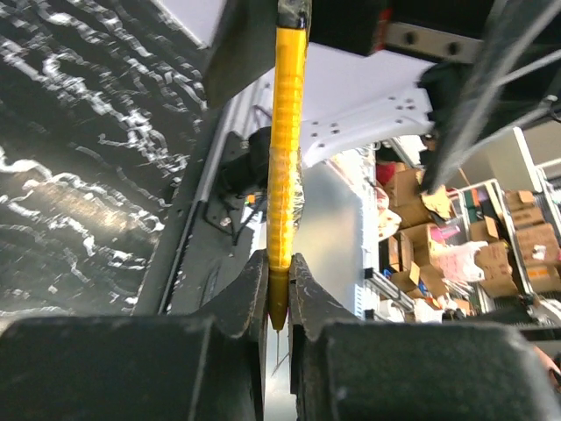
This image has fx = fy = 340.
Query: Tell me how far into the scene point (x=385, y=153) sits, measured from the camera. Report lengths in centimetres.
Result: Somewhere near 149.4 centimetres.
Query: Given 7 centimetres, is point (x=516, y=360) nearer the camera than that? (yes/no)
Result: Yes
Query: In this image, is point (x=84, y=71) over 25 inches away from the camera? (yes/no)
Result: No
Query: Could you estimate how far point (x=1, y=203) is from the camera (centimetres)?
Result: About 34.0 centimetres from the camera.
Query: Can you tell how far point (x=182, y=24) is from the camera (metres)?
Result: The camera is 0.627 metres from point (x=182, y=24).
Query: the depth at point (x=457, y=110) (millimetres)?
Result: Its depth is about 102 millimetres.
